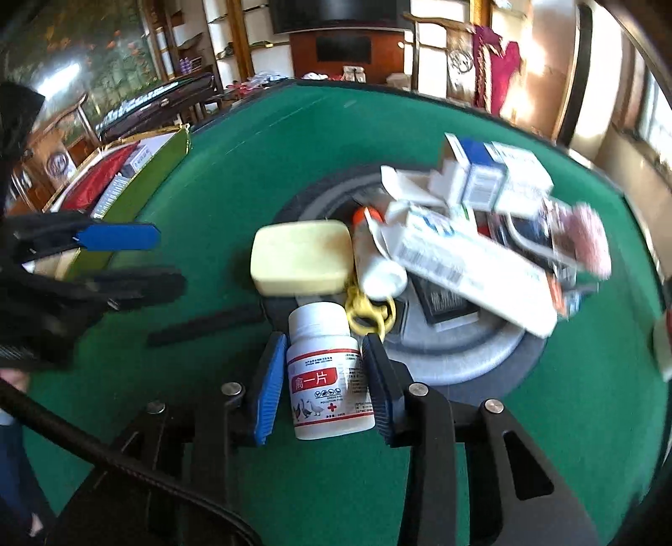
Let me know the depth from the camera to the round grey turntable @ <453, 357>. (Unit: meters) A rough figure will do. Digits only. 0.13
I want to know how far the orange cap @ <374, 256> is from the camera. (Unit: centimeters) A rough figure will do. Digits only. 13
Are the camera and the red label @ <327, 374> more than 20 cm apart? No.
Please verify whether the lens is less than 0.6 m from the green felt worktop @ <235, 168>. Yes.
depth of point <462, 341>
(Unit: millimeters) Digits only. 137
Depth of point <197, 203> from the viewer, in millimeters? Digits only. 238
